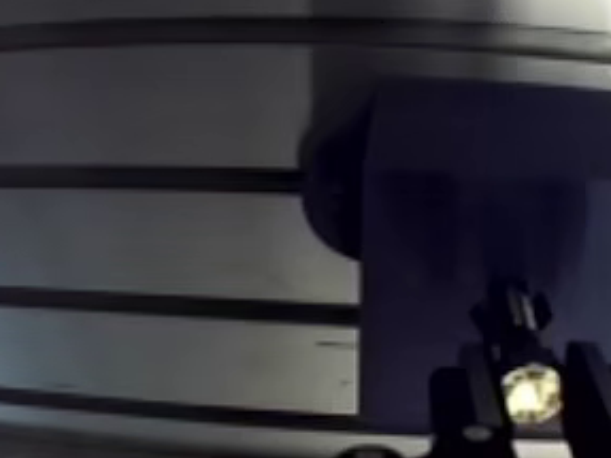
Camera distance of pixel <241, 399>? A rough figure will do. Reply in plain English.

About 31 cm from the camera.

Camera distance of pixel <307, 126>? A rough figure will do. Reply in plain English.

About 25 cm from the camera.

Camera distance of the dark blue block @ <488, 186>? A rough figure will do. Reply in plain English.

About 18 cm from the camera.

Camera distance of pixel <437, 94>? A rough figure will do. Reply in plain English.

About 22 cm from the camera.

